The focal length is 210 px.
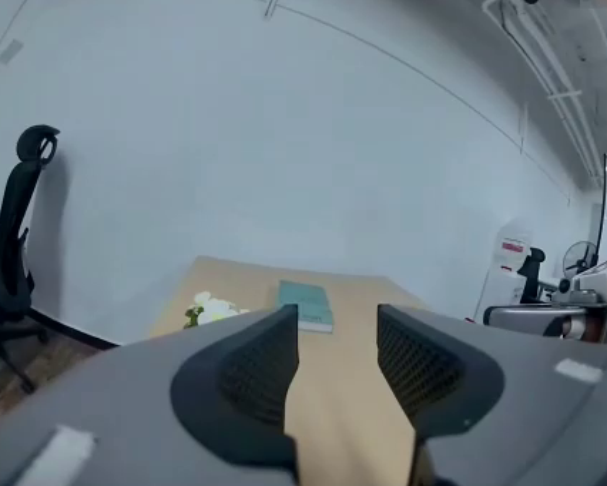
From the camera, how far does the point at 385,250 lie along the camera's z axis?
1.22 m

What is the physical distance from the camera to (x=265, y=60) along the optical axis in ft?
2.71

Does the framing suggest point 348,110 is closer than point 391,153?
Yes

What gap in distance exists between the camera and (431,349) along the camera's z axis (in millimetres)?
63

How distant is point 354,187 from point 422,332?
3.567 feet

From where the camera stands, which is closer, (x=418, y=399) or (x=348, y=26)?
(x=418, y=399)

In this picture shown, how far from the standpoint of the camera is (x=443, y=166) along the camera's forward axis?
1.19 m

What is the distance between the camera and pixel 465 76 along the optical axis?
3.521ft

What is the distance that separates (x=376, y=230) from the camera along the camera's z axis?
117.3cm

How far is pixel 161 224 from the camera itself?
0.92 m

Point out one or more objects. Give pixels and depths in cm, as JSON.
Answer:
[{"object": "plant", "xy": [211, 309], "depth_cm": 35.4}]

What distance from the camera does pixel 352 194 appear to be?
3.575 feet

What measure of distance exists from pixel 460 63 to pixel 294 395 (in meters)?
2.17

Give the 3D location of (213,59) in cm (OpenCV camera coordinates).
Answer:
(-46.5, -84.2, 77.5)

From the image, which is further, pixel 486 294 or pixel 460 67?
pixel 486 294

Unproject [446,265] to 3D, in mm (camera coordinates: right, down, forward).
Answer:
(1042, 201, 1392)

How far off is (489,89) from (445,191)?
1.17 meters

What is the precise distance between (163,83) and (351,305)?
126.7 centimetres
